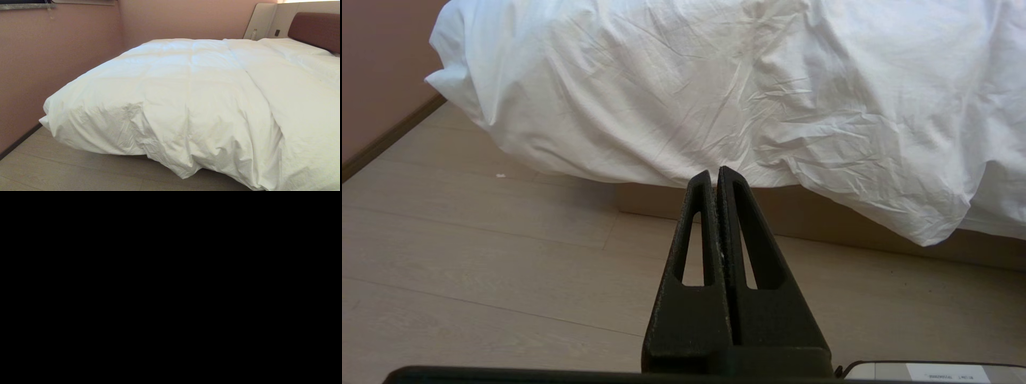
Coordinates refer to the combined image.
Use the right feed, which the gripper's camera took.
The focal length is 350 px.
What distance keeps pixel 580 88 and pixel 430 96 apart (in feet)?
3.769

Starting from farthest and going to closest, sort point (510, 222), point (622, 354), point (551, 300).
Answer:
point (510, 222)
point (551, 300)
point (622, 354)

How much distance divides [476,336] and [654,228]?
47.4 centimetres

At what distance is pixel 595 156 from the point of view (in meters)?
0.634

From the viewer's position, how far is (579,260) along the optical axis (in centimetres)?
89.2

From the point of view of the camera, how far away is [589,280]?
85.3 cm

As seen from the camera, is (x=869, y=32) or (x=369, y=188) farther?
(x=369, y=188)

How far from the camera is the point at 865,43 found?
456mm

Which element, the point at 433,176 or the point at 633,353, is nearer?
the point at 633,353

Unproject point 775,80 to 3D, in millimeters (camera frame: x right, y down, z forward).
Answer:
(135, -177, 531)

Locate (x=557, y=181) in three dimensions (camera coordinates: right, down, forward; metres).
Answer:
(-0.399, -0.050, 1.091)

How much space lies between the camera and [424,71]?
1.306m

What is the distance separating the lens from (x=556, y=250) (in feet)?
2.988

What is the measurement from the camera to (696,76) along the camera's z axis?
0.531 metres

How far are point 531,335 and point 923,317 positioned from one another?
872mm

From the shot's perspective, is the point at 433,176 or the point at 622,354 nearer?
the point at 622,354

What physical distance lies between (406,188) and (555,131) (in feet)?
2.602

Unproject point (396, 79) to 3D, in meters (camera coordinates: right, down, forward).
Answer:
(-1.007, -0.410, 1.208)

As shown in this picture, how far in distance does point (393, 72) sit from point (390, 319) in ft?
2.898

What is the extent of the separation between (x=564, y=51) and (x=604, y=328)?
0.565m

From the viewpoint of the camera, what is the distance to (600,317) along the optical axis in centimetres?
78.6

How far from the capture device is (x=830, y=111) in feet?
1.661

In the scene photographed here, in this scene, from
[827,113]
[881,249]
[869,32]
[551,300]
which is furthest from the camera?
[881,249]
